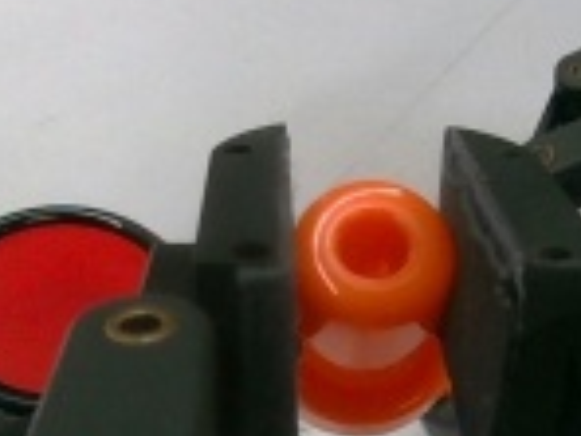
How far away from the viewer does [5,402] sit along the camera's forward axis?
19.2 cm

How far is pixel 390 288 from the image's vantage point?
0.099 m

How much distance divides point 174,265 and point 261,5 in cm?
27.6

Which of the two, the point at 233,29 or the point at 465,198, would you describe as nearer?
the point at 465,198

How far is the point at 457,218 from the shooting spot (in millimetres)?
103

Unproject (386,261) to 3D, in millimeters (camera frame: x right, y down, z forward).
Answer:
(12, 5, 105)

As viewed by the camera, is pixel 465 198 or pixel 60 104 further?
pixel 60 104

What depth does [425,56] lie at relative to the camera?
1.149 ft

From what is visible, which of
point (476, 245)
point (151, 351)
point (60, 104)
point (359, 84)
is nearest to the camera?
point (151, 351)

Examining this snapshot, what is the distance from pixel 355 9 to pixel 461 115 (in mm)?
72

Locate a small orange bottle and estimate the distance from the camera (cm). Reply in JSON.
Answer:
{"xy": [374, 261], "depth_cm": 10.5}

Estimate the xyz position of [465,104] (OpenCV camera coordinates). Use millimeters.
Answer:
(68, -44, 334)

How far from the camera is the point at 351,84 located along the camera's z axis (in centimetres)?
32.7

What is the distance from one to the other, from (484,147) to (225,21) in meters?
0.249

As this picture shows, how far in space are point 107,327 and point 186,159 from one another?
0.206 metres

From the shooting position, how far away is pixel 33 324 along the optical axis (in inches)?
8.24

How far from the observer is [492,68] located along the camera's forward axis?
354 millimetres

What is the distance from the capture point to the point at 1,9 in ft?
1.040
